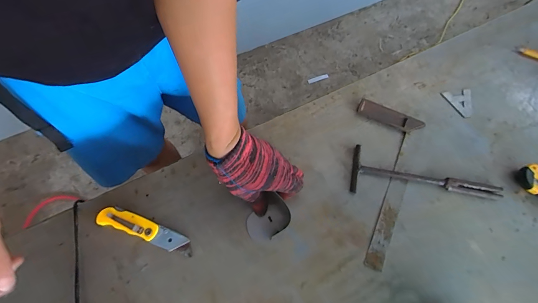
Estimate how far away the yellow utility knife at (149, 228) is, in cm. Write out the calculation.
Opposite edges: (96, 214), (191, 250)
Actual size parallel to the image plane ≈ 14.6 cm
Size in the image = √((191 − 96)² + (250 − 214)²) = 102 px
Focal length ≈ 300 px
Distance from the camera = focal length × actual size / size in the image = 300 × 14.6 / 102 = 42.9 cm
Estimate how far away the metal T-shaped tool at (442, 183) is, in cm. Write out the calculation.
Opposite edges: (350, 181), (503, 188)
Actual size parallel to the image plane ≈ 23.5 cm
Size in the image = √((503 − 350)² + (188 − 181)²) = 153 px
Distance from the camera = focal length × actual size / size in the image = 300 × 23.5 / 153 = 46.1 cm
